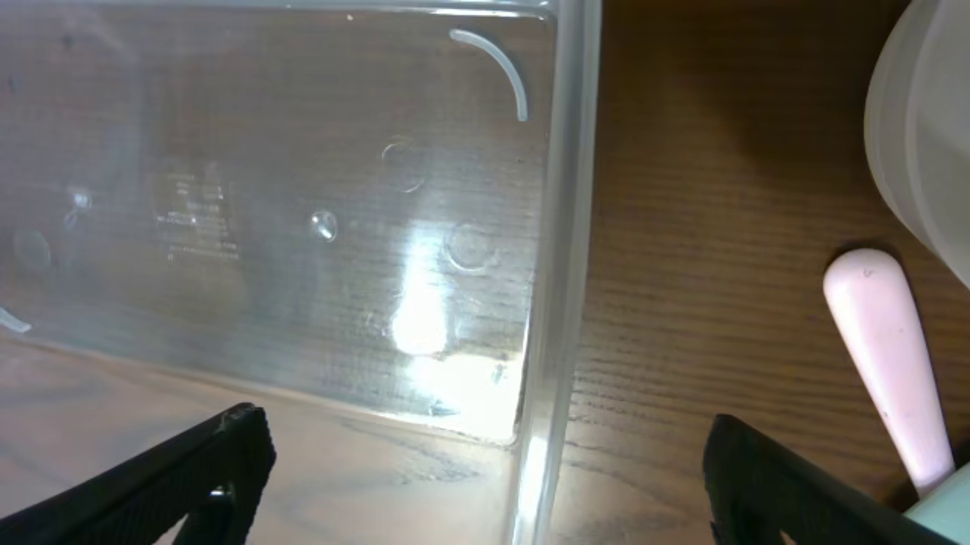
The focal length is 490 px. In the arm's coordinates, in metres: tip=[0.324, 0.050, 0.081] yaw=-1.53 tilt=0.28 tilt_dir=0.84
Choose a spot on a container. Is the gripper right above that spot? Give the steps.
Container: pixel (297, 171)
Where the gripper would land: (532, 305)
Offset right in the picture ≈ -0.094 m
Offset up in the picture ≈ 0.048 m
Picture right, in the arm's axes = (cos(yaw), sin(yaw)) = (cos(-1.53), sin(-1.53)) = (0.041, -0.999)
Picture up, in the arm's axes = (-sin(yaw), cos(yaw)) = (0.999, 0.041)
Move = offset right * picture right + offset up * picture up = -0.094 * (0.041, -0.999) + 0.048 * (0.999, 0.041) = (0.044, 0.096) m
Target = tip + move = (0.324, 0.050) + (0.044, 0.096) = (0.368, 0.146) m
Distance to move = sqrt(0.044^2 + 0.096^2) = 0.106 m
Lined up (within 0.02 m)? 0.106 >= 0.02, so no
